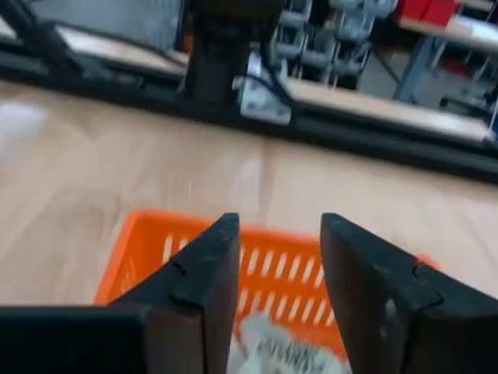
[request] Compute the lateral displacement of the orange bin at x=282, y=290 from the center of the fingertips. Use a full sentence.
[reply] I need to move sideways to line up with the orange bin, and the move is 0.010 meters right.
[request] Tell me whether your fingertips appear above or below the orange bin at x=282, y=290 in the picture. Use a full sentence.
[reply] In the picture, the fingertips are above the orange bin at x=282, y=290.
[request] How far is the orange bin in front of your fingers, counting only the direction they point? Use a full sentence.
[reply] Counting only the direction the gripper points, the orange bin is ahead of the jaw tips by 0.064 meters.
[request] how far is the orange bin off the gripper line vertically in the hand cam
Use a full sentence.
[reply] The vertical component of the orange bin's offset from the gripper axis, in the wrist image, is 0.073 meters down.
